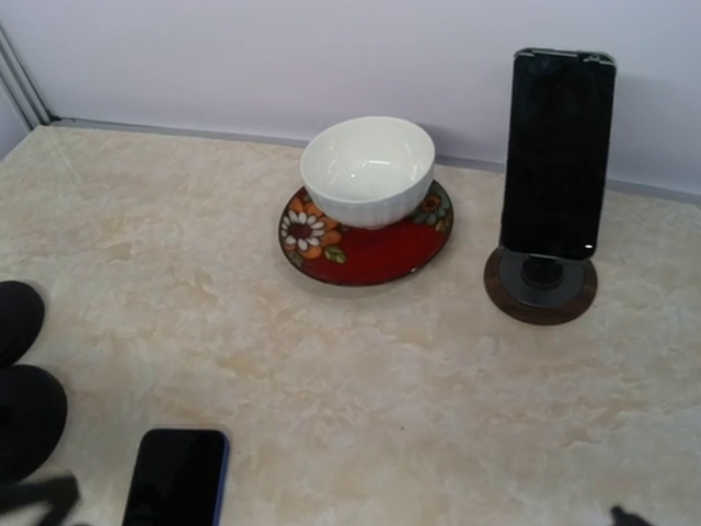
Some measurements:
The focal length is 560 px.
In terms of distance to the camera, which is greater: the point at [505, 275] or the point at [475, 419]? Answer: point at [505, 275]
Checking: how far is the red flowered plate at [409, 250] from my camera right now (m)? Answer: 0.487
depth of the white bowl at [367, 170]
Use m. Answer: 0.519
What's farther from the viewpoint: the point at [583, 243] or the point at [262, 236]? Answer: point at [262, 236]
